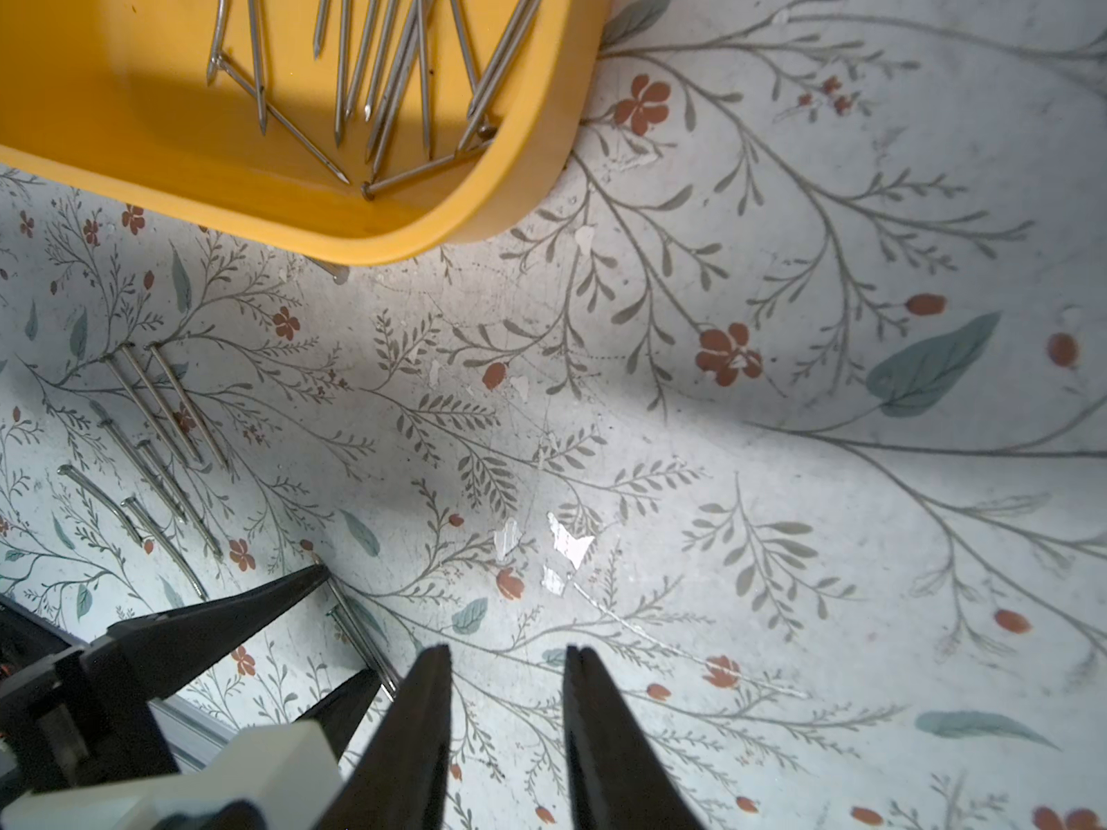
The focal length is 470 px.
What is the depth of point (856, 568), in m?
0.15
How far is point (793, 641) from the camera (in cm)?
15.7
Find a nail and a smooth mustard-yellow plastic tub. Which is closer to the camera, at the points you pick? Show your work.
Nail: pixel (151, 347), depth ≈ 24.4 cm
Smooth mustard-yellow plastic tub: pixel (68, 88), depth ≈ 19.7 cm
Compare the depths: 19.7 < 24.4
Closer: smooth mustard-yellow plastic tub
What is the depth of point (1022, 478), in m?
0.13
